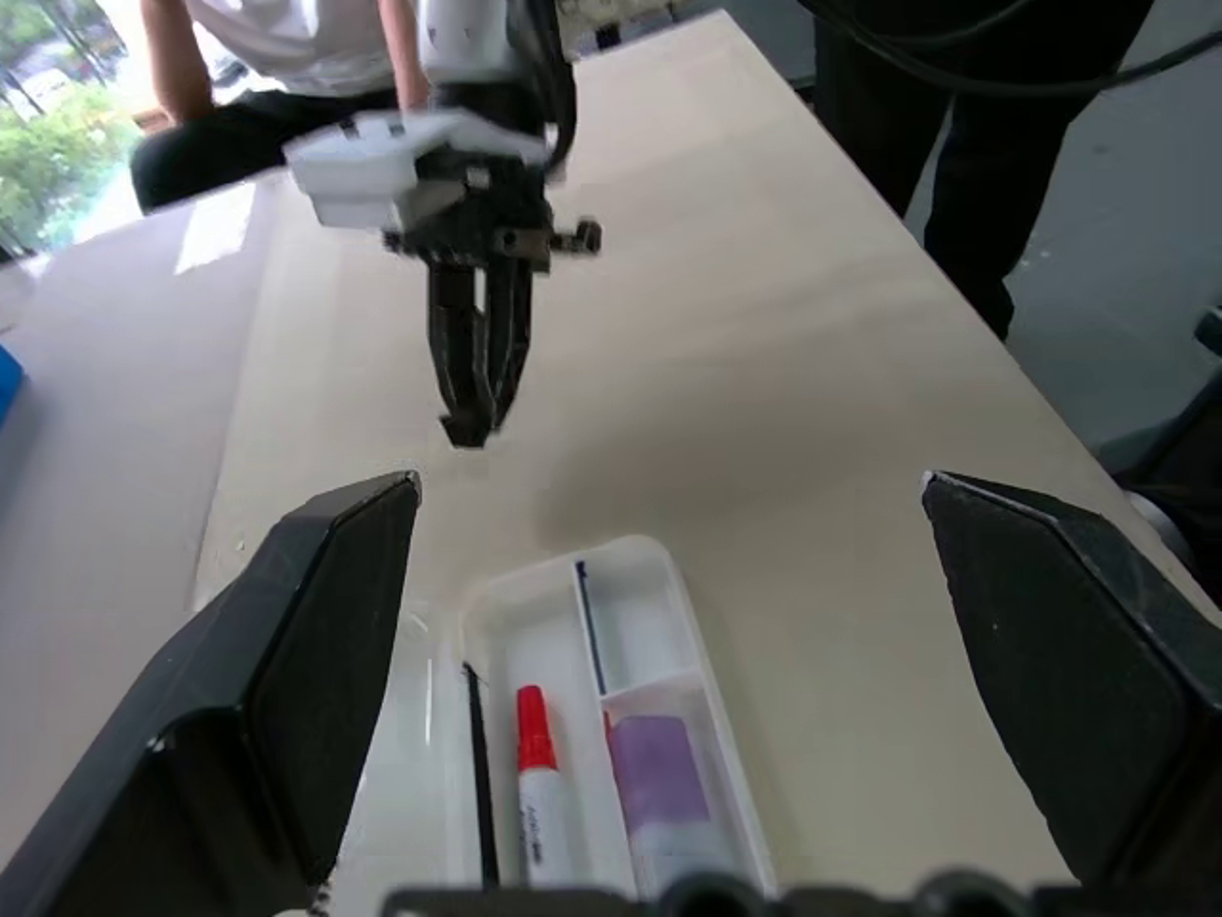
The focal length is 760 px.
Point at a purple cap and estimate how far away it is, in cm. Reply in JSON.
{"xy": [652, 749], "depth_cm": 23.7}
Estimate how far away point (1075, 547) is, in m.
0.07
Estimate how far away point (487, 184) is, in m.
0.26
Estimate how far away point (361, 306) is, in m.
0.48
